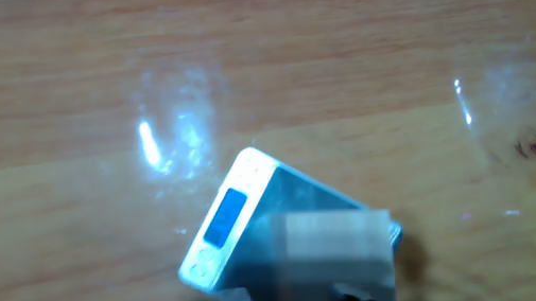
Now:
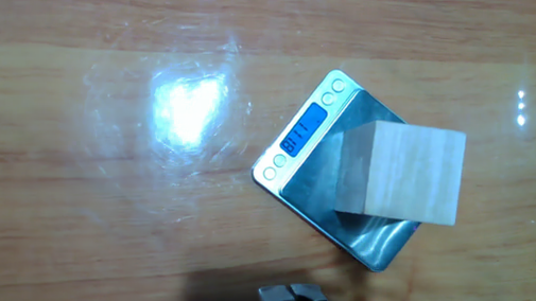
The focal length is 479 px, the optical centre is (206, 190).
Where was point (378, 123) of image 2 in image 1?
[287, 217]
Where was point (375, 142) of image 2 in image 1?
[288, 234]
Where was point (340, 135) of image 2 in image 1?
[264, 218]
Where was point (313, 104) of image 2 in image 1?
[230, 189]
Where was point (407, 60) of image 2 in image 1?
[324, 122]
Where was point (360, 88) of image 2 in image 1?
[276, 164]
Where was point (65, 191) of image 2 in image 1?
out of view
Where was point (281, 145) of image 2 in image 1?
[205, 238]
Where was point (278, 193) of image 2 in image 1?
[210, 289]
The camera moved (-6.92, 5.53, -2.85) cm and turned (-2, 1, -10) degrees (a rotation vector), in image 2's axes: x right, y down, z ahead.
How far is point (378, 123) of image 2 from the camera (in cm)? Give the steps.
Same point in image 1: (287, 217)
Lens distortion: small
With the camera's turn undone = (287, 217) rotated by (2, -1, 10) degrees = (274, 213)
Shift in x = 274 − 378 = -104 px
Pixels from centre = 274 − 206 = 68 px
Depth = (focal length × move right − pixels from centre × move ahead) ÷ shift = (479 × (-6.92) − 68 × (-2.85)) ÷ (-104) = (-3314.68 − (-193.8)) ÷ (-104) = -3120.88 ÷ (-104) = 30.0 cm
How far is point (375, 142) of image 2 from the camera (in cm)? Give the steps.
Same point in image 1: (288, 234)
Lens distortion: small
With the camera's turn undone = (288, 234) rotated by (2, -1, 10) degrees = (272, 230)
Shift in x = 272 − 375 = -103 px
Pixels from centre = 272 − 206 = 66 px
Depth = (focal length × move right − pixels from centre × move ahead) ÷ shift = (479 × (-6.92) − 66 × (-2.85)) ÷ (-103) = (-3314.68 − (-188.1)) ÷ (-103) = -3126.58 ÷ (-103) = 30.4 cm
